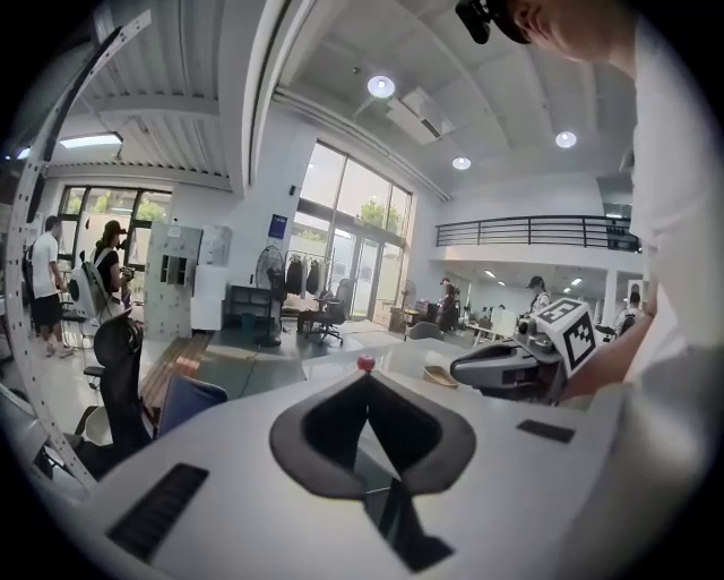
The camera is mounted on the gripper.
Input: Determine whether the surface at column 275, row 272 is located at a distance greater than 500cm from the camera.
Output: nope
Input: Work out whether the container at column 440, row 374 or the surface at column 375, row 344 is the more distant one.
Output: surface at column 375, row 344
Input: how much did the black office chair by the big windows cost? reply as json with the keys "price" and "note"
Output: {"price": null, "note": "can't tell the price from a photo"}
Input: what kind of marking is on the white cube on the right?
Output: it has a blocky black and white square code on it.
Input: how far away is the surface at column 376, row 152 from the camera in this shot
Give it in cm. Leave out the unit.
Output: 390
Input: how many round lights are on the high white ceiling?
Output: three round lights
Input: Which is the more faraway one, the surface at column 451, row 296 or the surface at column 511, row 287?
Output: surface at column 511, row 287
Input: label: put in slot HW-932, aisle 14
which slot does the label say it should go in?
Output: it should go in slot HW-932.
